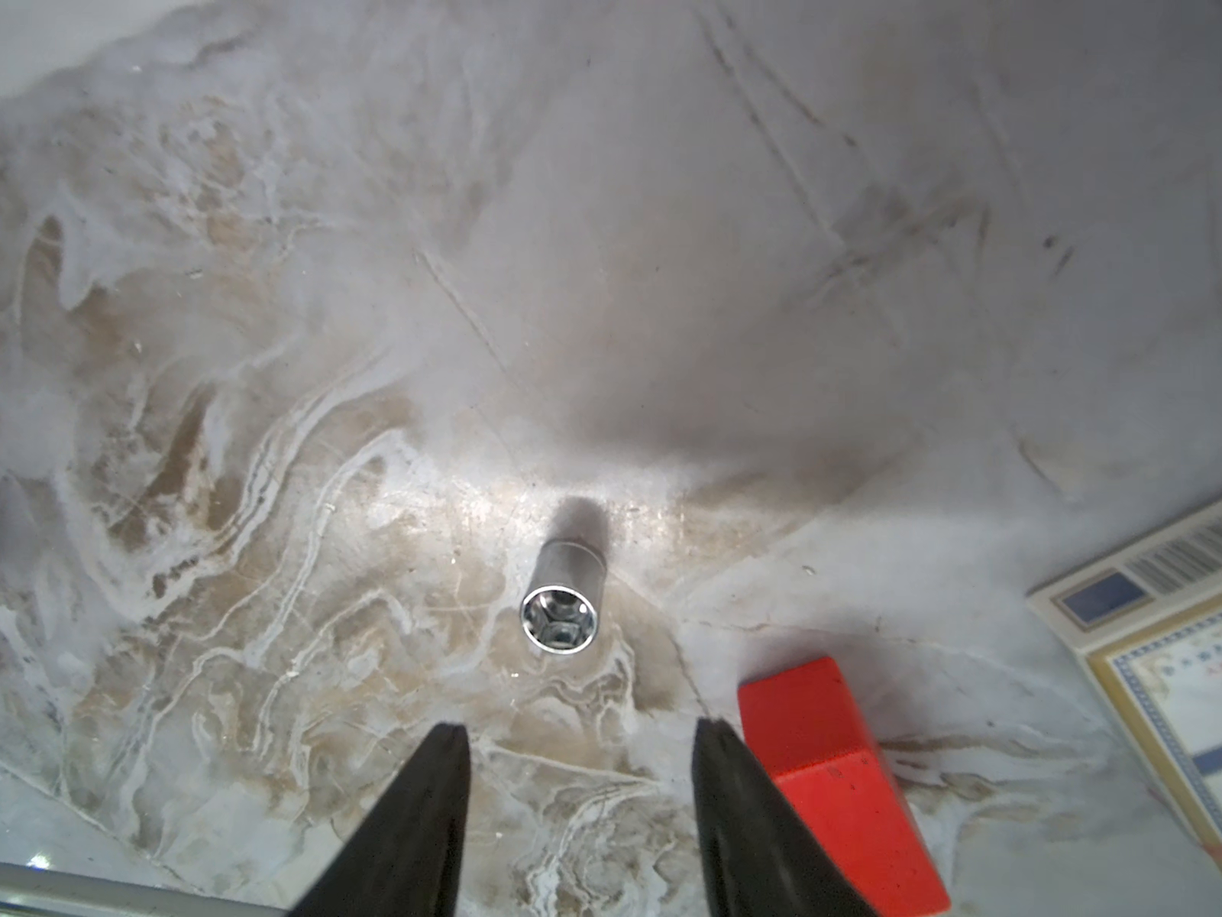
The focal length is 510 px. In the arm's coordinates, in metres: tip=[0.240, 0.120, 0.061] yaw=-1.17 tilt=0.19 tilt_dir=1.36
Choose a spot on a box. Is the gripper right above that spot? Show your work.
Box: at (1192, 622)
Going straight down, the gripper lands at: (615, 585)
Offset right in the image ≈ 0.121 m
Offset up in the image ≈ 0.013 m (measured in the arm's xy plane; from this camera angle, the point appears below the landing spot)
Image right, in the arm's axes = (cos(yaw), sin(yaw)) = (cos(-1.17), sin(-1.17)) = (0.390, -0.921)
Image up, in the arm's axes = (-sin(yaw), cos(yaw)) = (0.921, 0.390)
Move = offset right × image right + offset up × image up = 0.121 × (0.390, -0.921) + 0.013 × (0.921, 0.390) = (0.059, -0.106) m
Target = tip + move = (0.240, 0.120) + (0.059, -0.106) = (0.299, 0.014) m
Length of the move = √(0.059² + (-0.106)²) = 0.121 m
Lined up (within 0.02 m)? 0.121 ≥ 0.02, so no
